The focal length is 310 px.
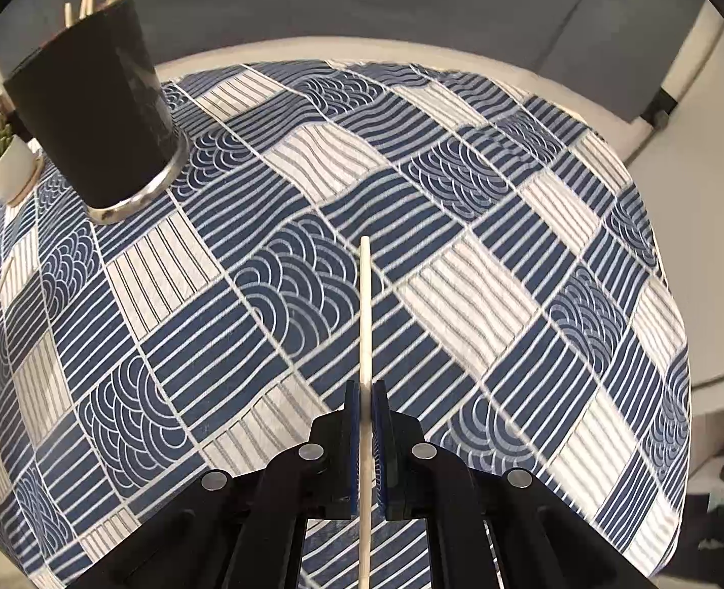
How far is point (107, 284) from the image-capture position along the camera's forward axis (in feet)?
0.556

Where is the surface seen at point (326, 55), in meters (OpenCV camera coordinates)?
(-0.043, -0.296, 0.301)

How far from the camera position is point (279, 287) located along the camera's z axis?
177 millimetres

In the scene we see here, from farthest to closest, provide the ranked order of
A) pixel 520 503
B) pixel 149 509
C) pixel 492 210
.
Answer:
pixel 492 210 > pixel 149 509 > pixel 520 503

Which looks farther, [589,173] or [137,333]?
[589,173]

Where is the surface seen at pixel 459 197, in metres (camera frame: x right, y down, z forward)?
(0.071, -0.072, 0.216)

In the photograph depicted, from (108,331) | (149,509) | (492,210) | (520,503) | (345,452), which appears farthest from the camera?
(492,210)

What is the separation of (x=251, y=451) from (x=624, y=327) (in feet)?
0.923

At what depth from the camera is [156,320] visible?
163 millimetres

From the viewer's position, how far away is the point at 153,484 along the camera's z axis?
124 millimetres

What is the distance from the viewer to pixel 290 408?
0.151 meters

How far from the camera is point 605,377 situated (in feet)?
0.555

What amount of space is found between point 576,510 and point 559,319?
0.134 meters

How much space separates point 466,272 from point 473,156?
118mm

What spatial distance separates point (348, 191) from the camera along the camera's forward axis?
8.23 inches

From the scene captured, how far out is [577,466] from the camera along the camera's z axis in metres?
0.144

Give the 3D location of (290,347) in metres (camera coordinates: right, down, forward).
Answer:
(-0.039, 0.028, 0.164)

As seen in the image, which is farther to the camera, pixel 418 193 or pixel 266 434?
pixel 418 193

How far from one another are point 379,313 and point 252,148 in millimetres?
171

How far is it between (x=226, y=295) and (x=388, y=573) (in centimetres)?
18.4

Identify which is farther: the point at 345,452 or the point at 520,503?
the point at 345,452

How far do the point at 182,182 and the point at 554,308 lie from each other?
292 mm

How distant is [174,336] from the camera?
0.161m
